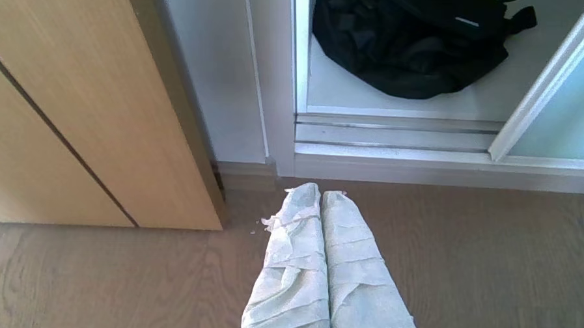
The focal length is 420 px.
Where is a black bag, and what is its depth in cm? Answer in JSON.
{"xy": [413, 30], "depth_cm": 77.0}
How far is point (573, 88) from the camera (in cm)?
57.5
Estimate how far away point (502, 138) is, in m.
0.700
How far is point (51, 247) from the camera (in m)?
0.771
